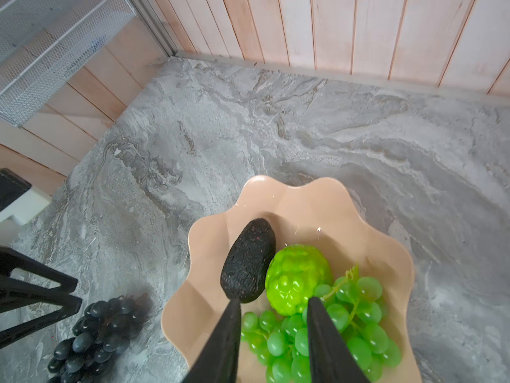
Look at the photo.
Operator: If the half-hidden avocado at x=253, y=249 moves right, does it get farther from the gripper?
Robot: no
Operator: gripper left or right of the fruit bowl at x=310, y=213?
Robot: left
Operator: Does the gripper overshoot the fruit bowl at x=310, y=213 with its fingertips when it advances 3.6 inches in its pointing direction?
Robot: no
